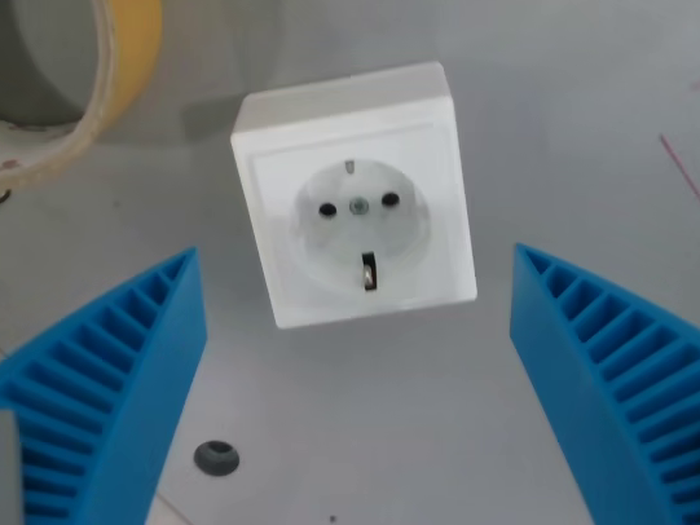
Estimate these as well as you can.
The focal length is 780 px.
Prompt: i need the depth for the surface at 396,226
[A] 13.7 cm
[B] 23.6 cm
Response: B

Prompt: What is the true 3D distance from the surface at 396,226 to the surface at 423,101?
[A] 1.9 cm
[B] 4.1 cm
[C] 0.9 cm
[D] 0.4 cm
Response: B

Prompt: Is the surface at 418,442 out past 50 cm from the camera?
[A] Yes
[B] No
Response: B

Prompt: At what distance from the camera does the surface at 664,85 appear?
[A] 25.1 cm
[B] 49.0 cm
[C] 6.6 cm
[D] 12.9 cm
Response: A

